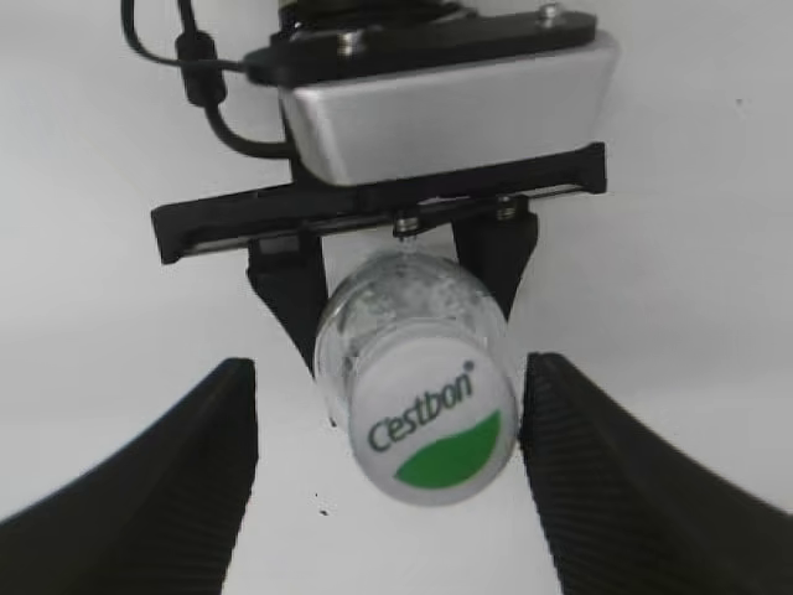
Depth reading at the white cap at column 434, row 428 (cm)?
Answer:
Depth: 10.8 cm.
How far must the arm move sideways so the gripper is aligned with the white cap at column 434, row 428 (cm)?
Answer:
My estimate is 0.7 cm to the right.
